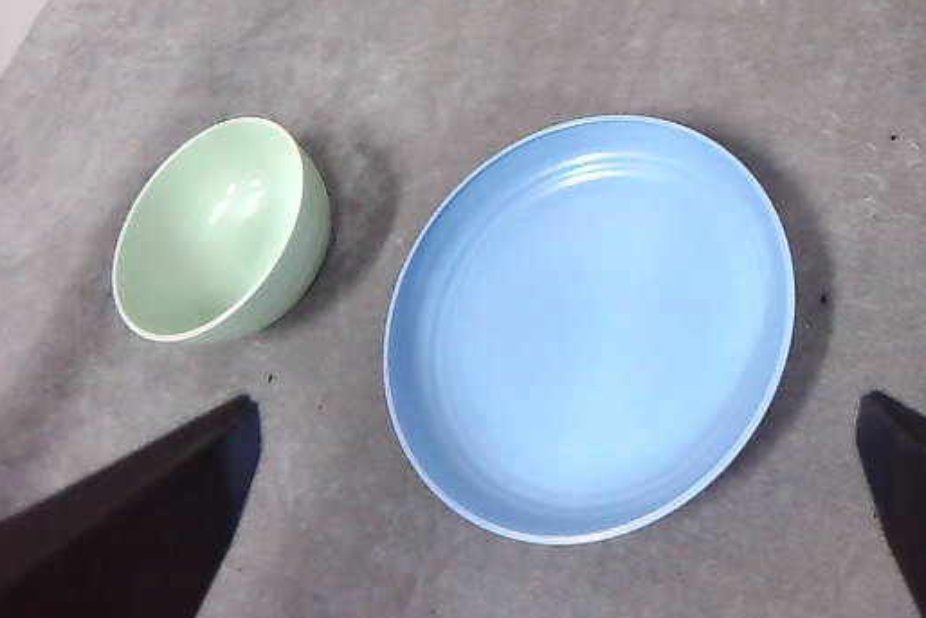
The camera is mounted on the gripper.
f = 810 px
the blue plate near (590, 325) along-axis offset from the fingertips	23.2 cm
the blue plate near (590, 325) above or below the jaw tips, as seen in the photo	above
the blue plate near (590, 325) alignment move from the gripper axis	right 1.4 cm, down 10.9 cm
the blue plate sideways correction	right 1.4 cm
